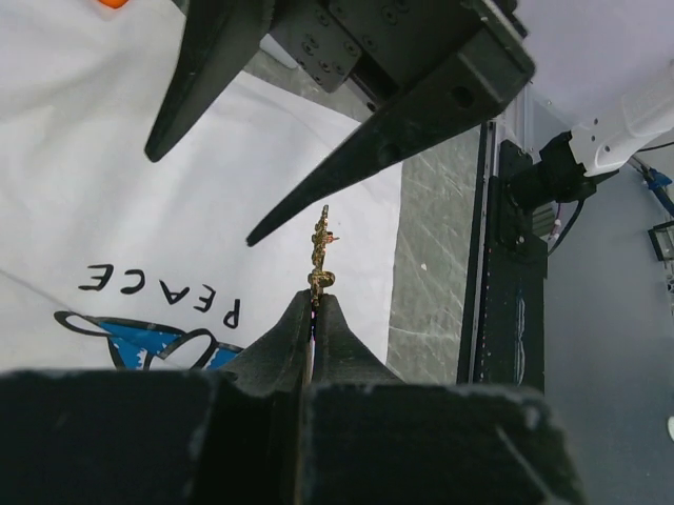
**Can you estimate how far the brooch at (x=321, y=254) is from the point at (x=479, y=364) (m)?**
Approximately 0.445 m.

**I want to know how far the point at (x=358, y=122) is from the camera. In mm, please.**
Approximately 535 mm.

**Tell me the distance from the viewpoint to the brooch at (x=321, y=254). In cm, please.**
Approximately 14.1 cm.

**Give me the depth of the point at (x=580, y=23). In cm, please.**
Approximately 68.3 cm.

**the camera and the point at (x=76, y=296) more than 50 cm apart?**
No.

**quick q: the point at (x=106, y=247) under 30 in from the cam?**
Yes.

